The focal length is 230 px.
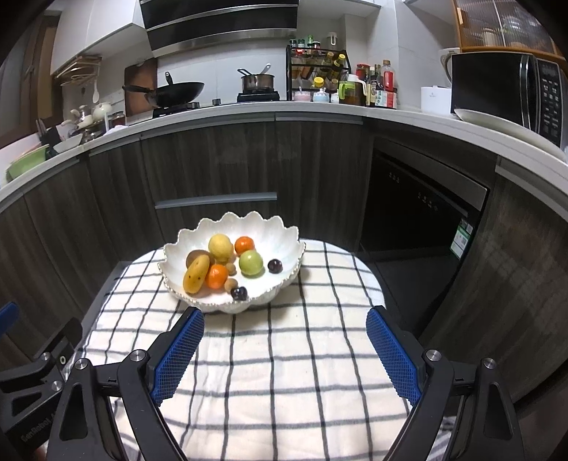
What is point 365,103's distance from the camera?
39.26 inches

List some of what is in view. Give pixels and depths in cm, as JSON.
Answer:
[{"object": "checked cloth", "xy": [281, 359], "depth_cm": 29.1}]

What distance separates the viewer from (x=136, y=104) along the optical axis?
1117 mm

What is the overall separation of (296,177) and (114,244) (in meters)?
1.081

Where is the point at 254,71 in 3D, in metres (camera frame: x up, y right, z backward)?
(1.000, -0.181, -1.144)

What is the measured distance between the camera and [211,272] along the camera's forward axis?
38.7 centimetres

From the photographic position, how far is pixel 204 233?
513 mm

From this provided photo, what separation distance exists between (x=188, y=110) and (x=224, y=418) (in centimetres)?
118.9

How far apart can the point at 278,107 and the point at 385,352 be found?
2.840ft

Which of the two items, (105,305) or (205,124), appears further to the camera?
(205,124)

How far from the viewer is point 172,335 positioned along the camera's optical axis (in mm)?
79

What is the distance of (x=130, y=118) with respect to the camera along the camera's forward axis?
1.151 meters

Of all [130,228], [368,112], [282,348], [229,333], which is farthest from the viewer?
[130,228]

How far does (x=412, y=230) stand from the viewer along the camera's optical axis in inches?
24.08

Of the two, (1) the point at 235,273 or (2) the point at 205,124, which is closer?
(1) the point at 235,273

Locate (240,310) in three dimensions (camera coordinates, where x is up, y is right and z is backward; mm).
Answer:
(-124, -68, -330)

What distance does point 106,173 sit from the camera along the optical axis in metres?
0.833

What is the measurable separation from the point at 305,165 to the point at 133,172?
787 millimetres
